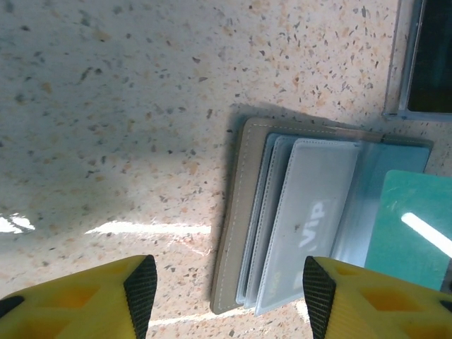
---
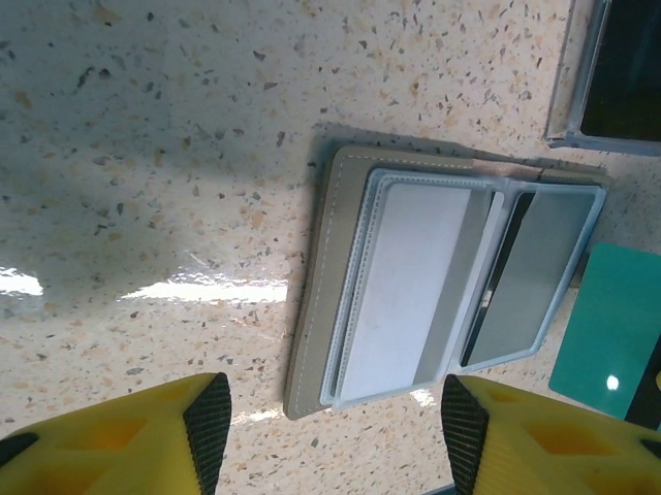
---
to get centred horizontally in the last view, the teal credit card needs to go left.
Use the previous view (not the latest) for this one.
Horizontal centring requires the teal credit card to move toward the left.
